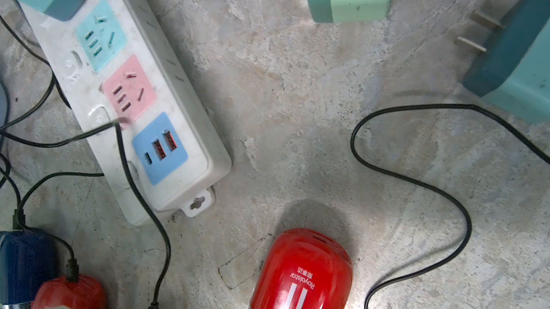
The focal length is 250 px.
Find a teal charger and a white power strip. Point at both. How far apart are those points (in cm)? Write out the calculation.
Teal charger: pixel (548, 51), depth: about 11.6 cm
White power strip: pixel (113, 60), depth: about 16.7 cm
Gap across the image: about 24.1 cm
Depth gap = 16.7 - 11.6 = 5.1 cm
Straight-line distance = sqrt(gap across the image^2 + depth gap^2) = sqrt(24.1^2 + 5.1^2) = 24.6 cm
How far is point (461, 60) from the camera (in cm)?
14.8
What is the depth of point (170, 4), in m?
0.187
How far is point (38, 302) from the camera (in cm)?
20.0
